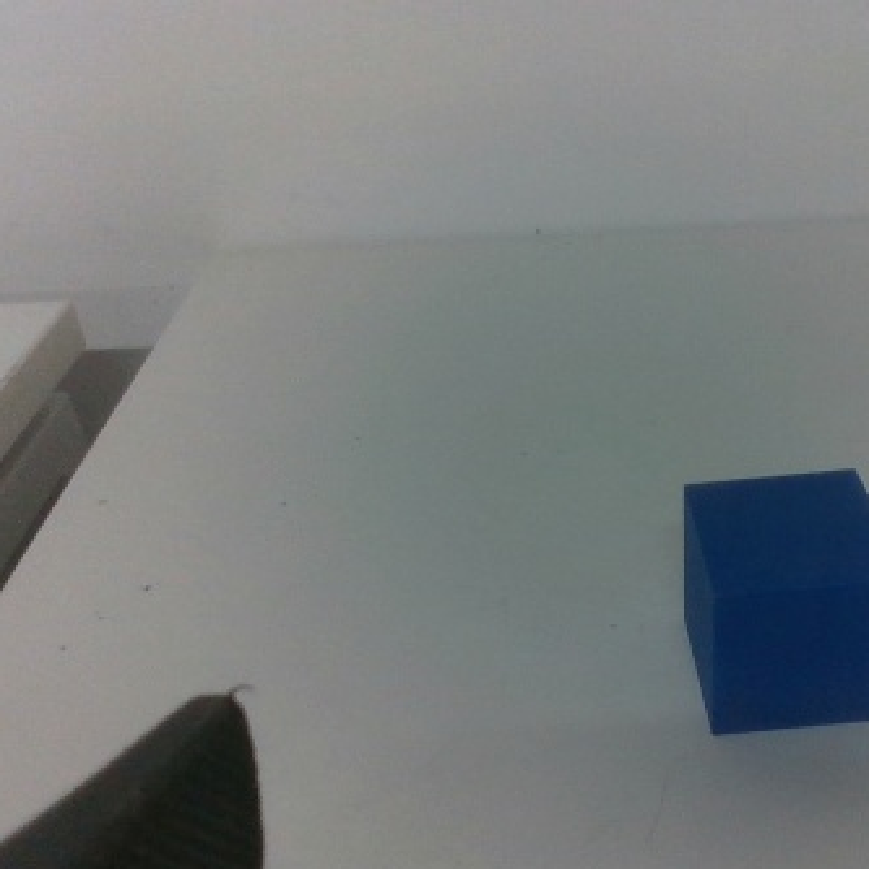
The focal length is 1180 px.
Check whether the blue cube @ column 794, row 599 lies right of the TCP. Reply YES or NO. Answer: YES
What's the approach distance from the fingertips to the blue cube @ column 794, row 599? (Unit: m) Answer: 0.159
